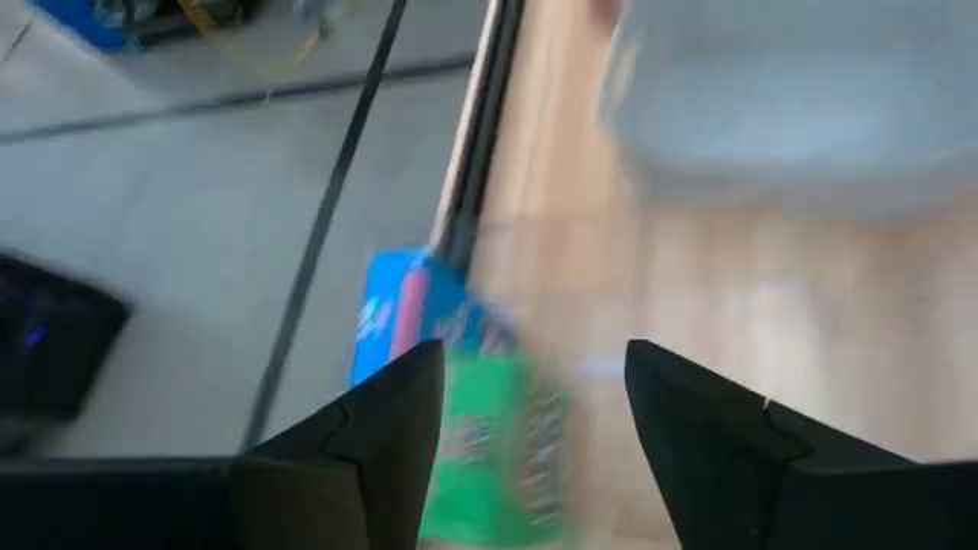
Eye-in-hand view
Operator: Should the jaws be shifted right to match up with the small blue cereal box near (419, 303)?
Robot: nope
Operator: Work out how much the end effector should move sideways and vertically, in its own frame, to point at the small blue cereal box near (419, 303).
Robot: 43 mm to the left and 29 mm down
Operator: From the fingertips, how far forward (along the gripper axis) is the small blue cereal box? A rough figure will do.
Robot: 106 mm
